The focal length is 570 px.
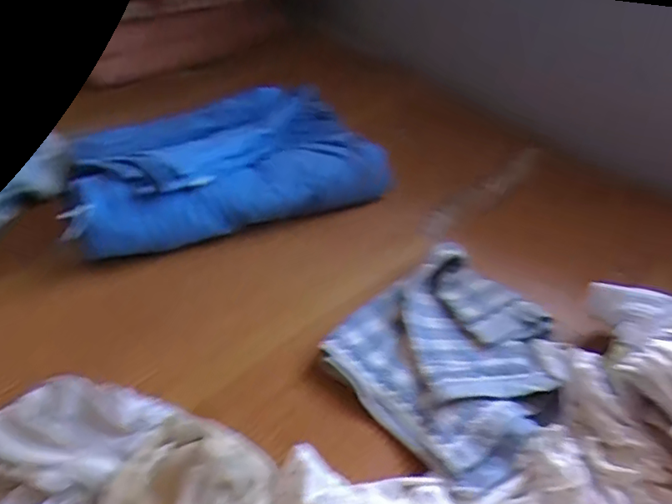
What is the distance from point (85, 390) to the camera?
59.9 cm

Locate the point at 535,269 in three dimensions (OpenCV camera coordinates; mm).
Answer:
(355, 30, 1010)

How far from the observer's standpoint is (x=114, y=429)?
1.856 feet

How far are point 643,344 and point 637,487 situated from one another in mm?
152

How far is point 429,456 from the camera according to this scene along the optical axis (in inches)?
22.66

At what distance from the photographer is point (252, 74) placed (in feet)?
4.315

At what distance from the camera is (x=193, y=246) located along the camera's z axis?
31.97 inches

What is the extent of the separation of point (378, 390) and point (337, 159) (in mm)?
421

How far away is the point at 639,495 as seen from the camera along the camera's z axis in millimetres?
529

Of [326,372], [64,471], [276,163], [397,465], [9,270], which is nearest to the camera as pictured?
[64,471]

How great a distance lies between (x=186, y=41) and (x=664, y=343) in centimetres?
118.4

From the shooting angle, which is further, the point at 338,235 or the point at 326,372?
the point at 338,235

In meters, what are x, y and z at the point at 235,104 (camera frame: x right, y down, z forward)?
(-0.178, -0.261, 1.009)

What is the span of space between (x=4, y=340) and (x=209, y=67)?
0.875 meters

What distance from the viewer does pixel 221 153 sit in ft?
2.810

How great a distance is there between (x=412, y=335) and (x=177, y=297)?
0.326 metres

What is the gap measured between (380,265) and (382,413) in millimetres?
362

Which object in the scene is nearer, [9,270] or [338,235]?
[9,270]

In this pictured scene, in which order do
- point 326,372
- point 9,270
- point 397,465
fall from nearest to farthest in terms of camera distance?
1. point 397,465
2. point 326,372
3. point 9,270

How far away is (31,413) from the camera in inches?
23.09

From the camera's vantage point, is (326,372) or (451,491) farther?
(326,372)

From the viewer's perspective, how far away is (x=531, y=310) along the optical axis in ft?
2.384

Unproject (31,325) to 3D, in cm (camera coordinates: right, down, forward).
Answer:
(-38.3, 9.3, 71.5)
